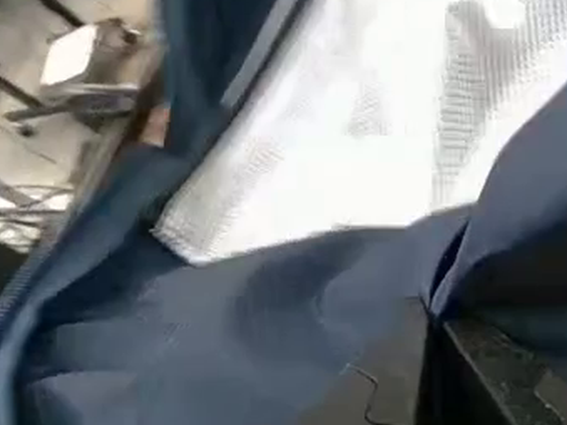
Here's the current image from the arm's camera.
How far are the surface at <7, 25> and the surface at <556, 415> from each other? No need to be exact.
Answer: The 3D distance between the surface at <7, 25> and the surface at <556, 415> comes to 464 centimetres.
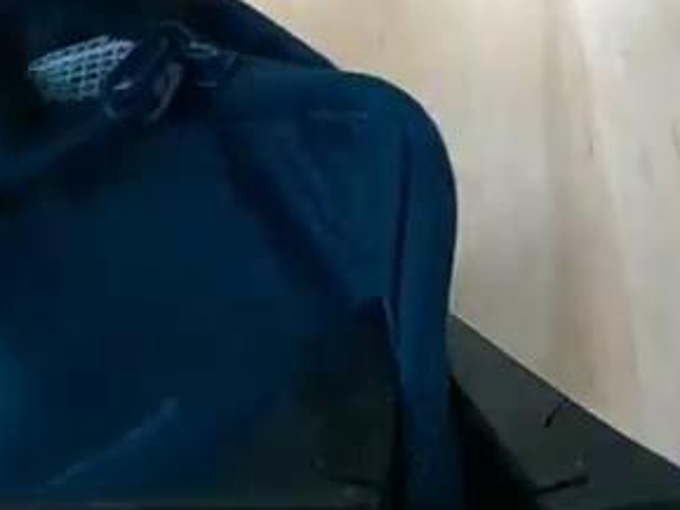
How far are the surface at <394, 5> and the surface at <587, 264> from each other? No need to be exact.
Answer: The 3D distance between the surface at <394, 5> and the surface at <587, 264> comes to 10 centimetres.
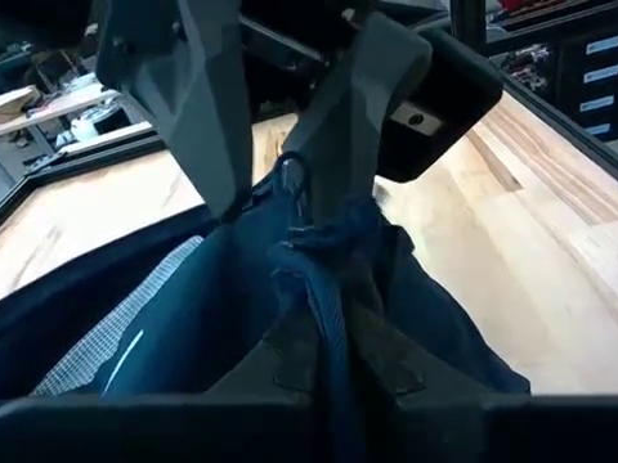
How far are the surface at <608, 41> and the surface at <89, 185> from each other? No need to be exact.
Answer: The 3D distance between the surface at <608, 41> and the surface at <89, 185> comes to 78 centimetres.
